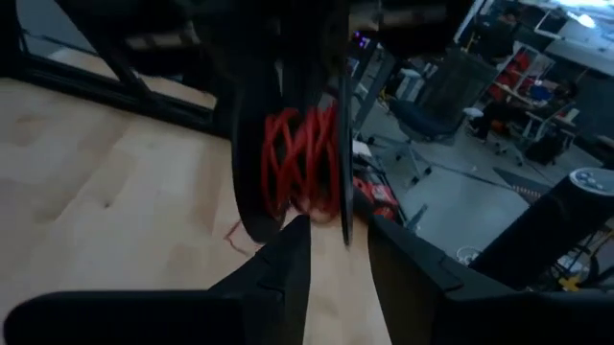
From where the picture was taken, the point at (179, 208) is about 0.43m away.
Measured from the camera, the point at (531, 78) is 4.27m away.
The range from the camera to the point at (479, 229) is 2.57m.
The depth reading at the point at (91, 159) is 0.44m.
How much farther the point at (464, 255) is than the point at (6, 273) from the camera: 1.88m.
